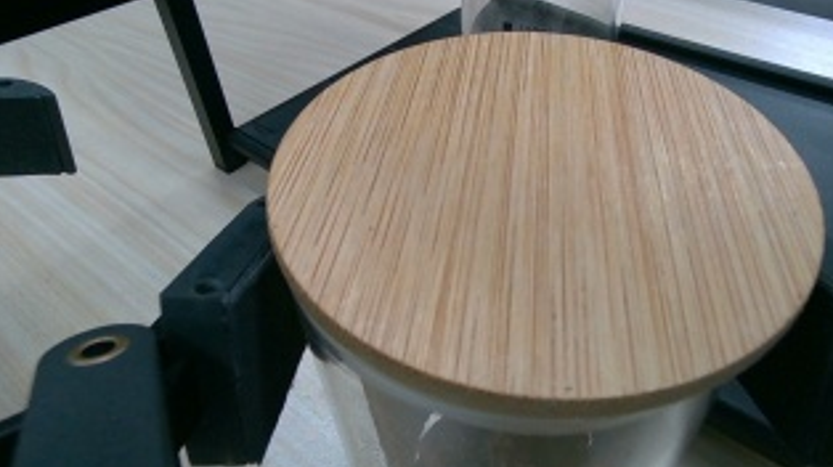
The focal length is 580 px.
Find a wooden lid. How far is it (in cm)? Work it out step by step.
Position in the image: (547, 216)
Opposite edges: (271, 224), (821, 224)
Span in the image = 821 - 271 = 550 px
Real span ≈ 5.4 cm
Depth = focal length · real span / span in the image = 580 · 5.4 / 550 = 5.7 cm
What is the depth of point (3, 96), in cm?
12.9
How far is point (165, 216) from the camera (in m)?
0.229
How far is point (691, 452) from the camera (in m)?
0.156
